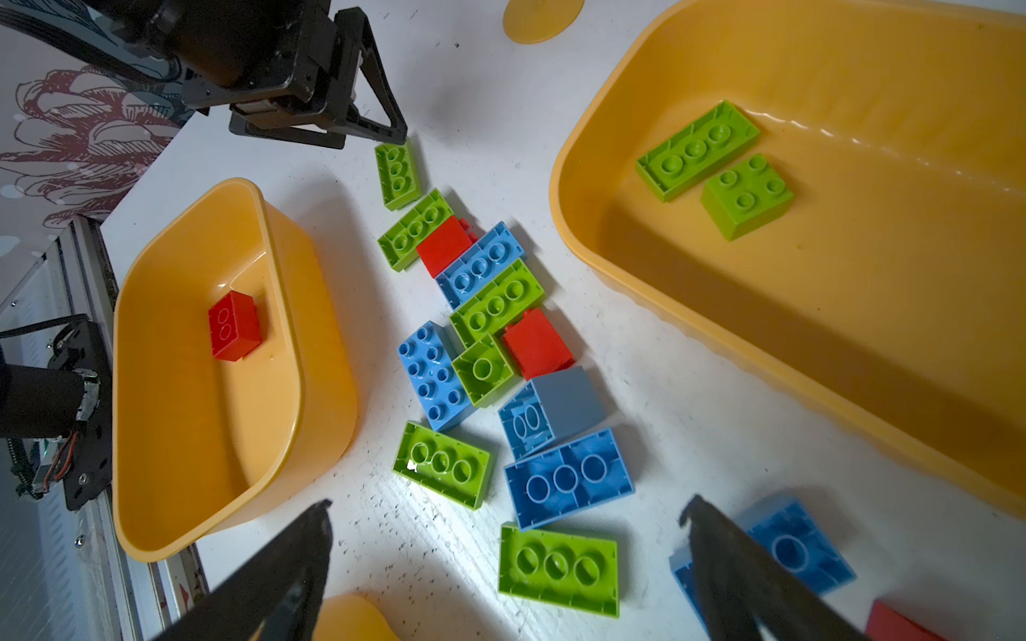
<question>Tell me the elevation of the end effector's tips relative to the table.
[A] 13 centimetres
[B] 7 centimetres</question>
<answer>[A]</answer>
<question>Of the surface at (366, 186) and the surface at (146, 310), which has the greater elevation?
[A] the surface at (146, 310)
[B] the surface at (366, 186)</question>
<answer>[A]</answer>
